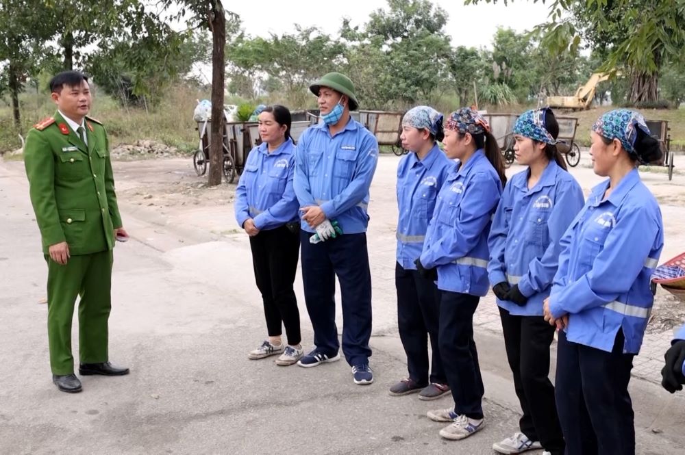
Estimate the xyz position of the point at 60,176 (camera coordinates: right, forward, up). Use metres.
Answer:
(-1.79, 4.78, 0.33)

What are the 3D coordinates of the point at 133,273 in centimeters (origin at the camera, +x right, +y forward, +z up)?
(-231, 834, -51)

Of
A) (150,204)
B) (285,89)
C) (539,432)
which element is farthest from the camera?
(285,89)

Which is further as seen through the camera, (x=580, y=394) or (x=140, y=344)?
(x=140, y=344)

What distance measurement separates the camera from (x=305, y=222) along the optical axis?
16.1 feet

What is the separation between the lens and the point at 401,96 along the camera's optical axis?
35.0 meters

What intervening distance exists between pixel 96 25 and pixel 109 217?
1090 cm

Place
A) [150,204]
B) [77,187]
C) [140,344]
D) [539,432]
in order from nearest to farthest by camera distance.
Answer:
1. [539,432]
2. [77,187]
3. [140,344]
4. [150,204]

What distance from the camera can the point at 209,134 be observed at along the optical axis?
17.5 metres

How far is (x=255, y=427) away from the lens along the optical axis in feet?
13.9

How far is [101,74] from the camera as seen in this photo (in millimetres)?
26719

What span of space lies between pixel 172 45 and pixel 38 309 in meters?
9.85

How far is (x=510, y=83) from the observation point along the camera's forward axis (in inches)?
1658

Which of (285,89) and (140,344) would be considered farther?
(285,89)

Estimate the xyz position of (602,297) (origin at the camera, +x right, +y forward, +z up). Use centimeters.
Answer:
(101, 294, -28)

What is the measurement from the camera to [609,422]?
3.01m

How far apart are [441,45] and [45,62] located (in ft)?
63.1

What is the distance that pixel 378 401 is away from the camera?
4605 millimetres

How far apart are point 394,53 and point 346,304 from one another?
32.7m

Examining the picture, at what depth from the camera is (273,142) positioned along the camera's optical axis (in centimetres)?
525

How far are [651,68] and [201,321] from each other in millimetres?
3988

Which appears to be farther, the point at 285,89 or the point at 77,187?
the point at 285,89

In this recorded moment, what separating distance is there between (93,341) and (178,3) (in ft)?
36.5
